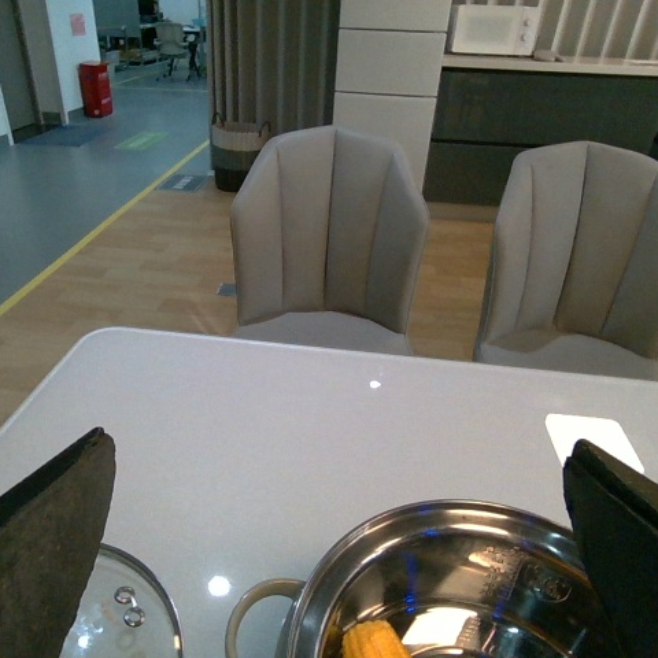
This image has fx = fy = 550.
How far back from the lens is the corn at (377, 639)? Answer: 34.7 cm
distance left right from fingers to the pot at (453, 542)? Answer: 10.3 cm right
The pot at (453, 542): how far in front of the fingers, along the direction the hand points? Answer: 17.1 cm
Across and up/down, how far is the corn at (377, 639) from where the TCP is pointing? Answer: 4.9 cm right, 27.1 cm down
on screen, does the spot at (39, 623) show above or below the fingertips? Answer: below
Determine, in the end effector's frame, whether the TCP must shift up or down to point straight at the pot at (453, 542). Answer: down
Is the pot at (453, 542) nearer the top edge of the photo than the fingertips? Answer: no
